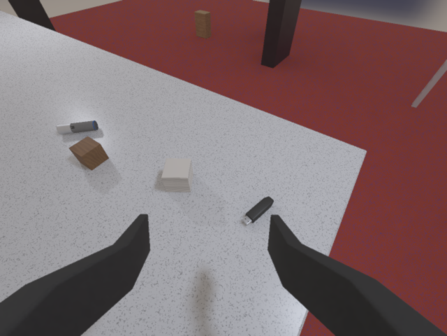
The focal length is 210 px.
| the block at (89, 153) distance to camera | 25 cm |
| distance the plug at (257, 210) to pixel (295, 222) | 4 cm |
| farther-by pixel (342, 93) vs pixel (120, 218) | 168 cm |
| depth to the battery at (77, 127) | 30 cm |
